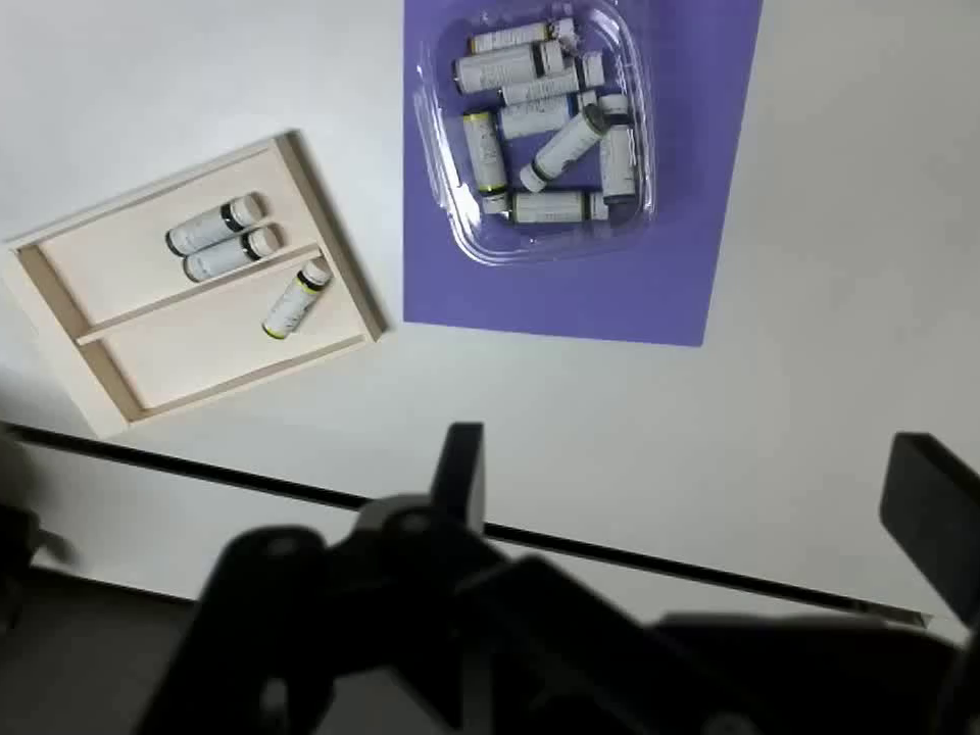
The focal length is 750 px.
how long is the tray at (188, 353) actually, not in the image
Report lengths in metres. A rough figure will do. Answer in JSON.
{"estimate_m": 0.29}
What's the minimum gripper opening that fits around the tray at (188, 353) (metres)? A rough figure will do. Answer in JSON.
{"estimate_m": 0.19}
How far off is the tray at (188, 353) from whoever took this picture (metres)? A rough figure will do. Answer in JSON.
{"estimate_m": 0.67}
Give me the depth of the bench at (862, 307). Report lengths in metres. A rough figure will do. Answer in JSON.
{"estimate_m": 0.63}
